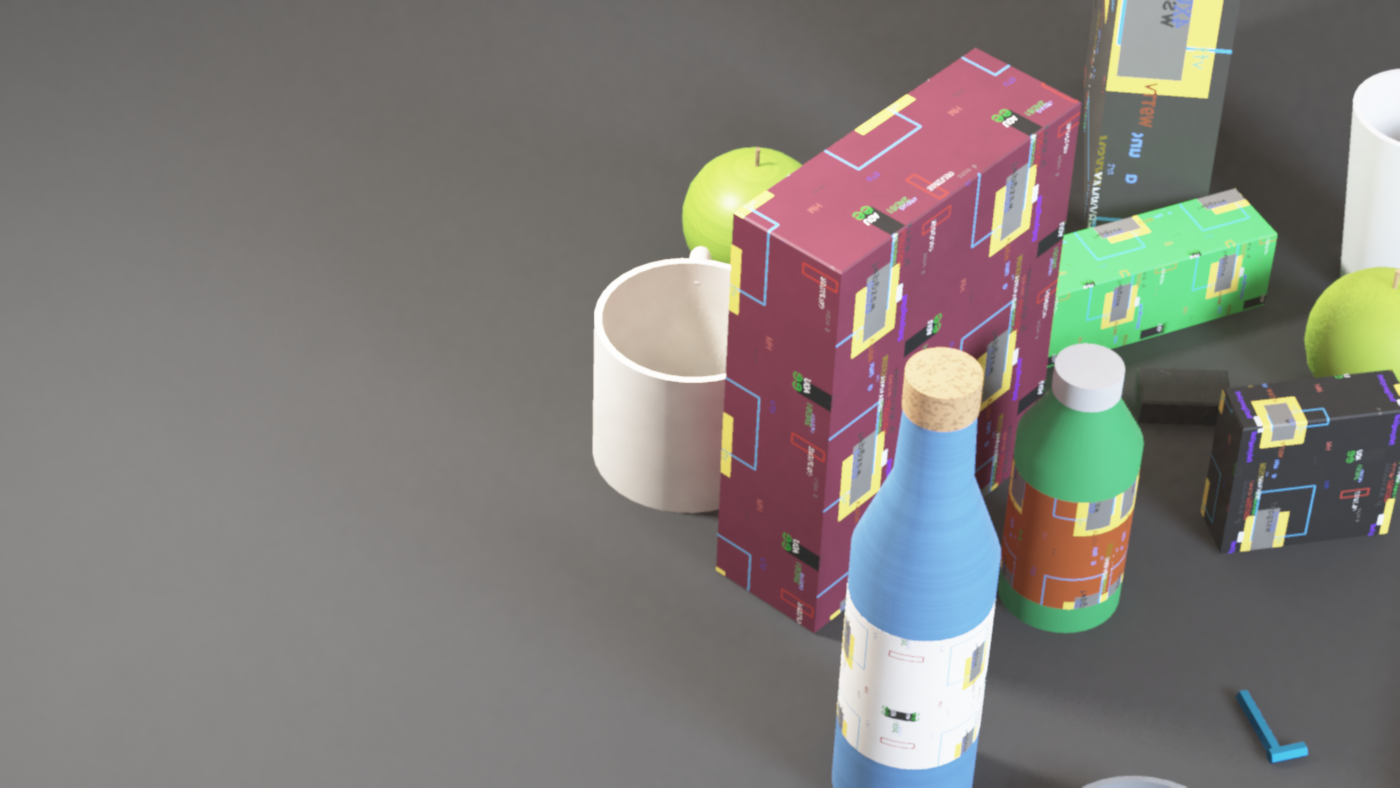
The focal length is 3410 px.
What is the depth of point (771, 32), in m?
1.869
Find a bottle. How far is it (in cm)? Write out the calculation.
Position in the image: (1071, 496)
Opposite edges: (1010, 479), (1135, 496)
Size in pixels = sqrt((1135 - 1010)^2 + (496 - 479)^2) = 126 px
Actual size ≈ 5.5 cm
Depth = focal length * actual size / size in pixels = 3410 * 5.5 / 126 = 148.8 cm
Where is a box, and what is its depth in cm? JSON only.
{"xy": [1304, 461], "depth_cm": 153.8}
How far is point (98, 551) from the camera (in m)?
1.547
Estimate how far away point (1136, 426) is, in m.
1.483
